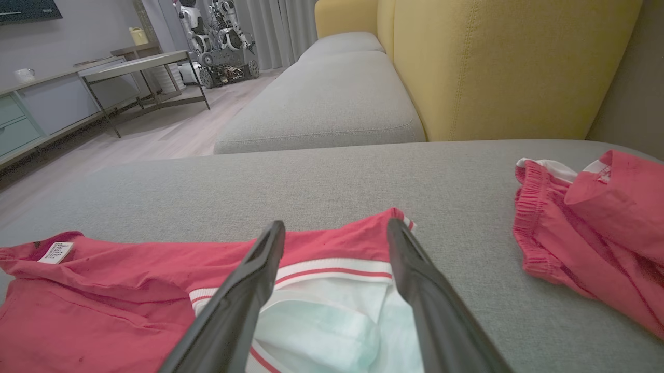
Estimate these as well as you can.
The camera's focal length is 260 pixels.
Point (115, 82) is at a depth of 216.8 cm.
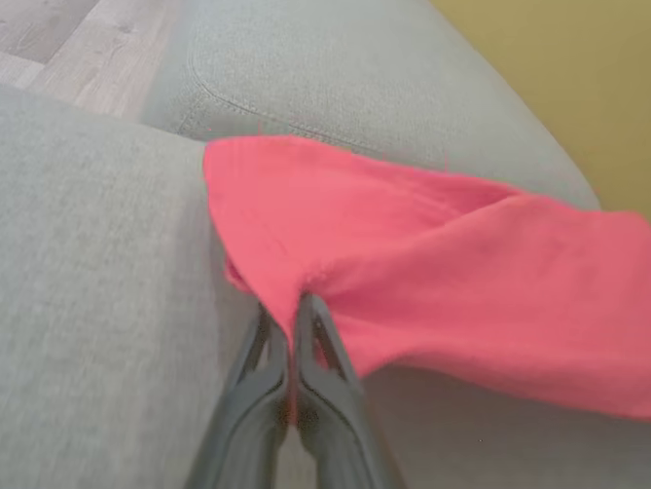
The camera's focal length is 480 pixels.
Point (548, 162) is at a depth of 61.9 cm.
